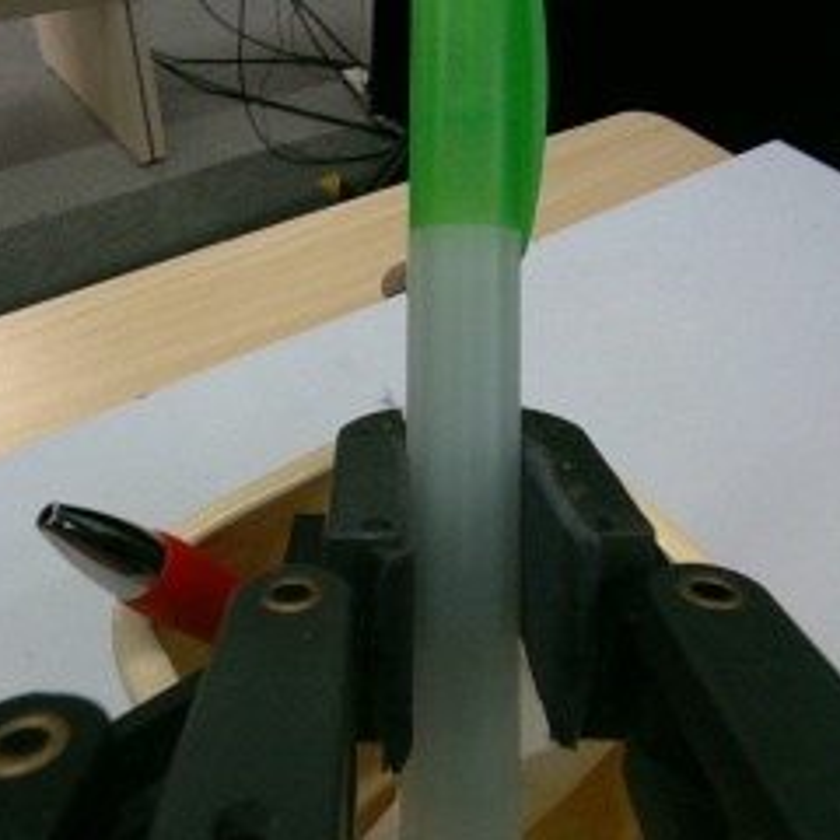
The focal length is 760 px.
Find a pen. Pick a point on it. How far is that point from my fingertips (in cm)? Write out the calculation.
Where the fingertips would meet: at (456, 471), depth: about 11.4 cm
Pen: at (173, 586), depth: about 10.2 cm
Ahead = object depth - fingertip depth = 10.2 - 11.4 = -1.2 cm
Right of the fingertips: about -3.9 cm
Down from the fingertips: about 1.5 cm
Distance = sqrt(ahead^2 + right^2 + down^2) = sqrt((-1.2)^2 + (-3.9)^2 + 1.5^2) = 4.3 cm
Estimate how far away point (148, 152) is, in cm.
169.7
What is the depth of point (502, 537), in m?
0.089
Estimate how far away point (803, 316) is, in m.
0.346
